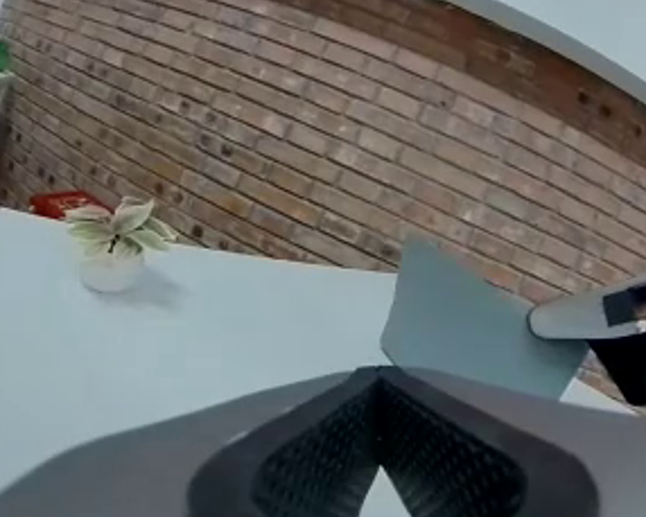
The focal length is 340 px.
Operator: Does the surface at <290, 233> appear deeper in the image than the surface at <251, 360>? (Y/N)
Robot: Y
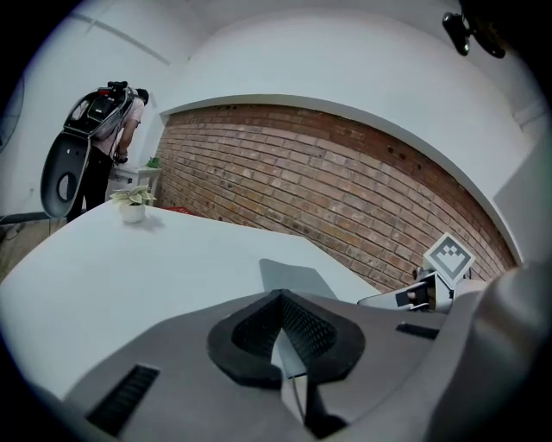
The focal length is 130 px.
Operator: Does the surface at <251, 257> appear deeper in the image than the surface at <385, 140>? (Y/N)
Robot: N
